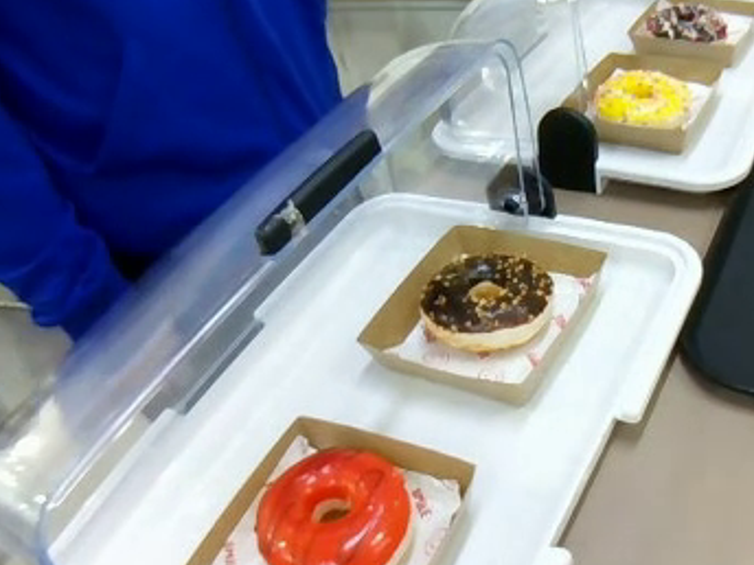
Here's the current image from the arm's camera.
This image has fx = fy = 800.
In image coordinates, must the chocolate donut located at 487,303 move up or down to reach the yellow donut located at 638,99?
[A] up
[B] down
A
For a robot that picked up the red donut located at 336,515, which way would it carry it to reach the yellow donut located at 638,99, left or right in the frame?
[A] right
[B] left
A
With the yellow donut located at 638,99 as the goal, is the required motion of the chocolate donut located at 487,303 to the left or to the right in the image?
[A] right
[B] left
A
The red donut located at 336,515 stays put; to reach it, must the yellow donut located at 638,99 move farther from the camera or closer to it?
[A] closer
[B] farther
A
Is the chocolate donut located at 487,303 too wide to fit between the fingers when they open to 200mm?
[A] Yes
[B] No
B
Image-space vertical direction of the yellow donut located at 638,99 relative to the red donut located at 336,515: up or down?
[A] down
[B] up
B
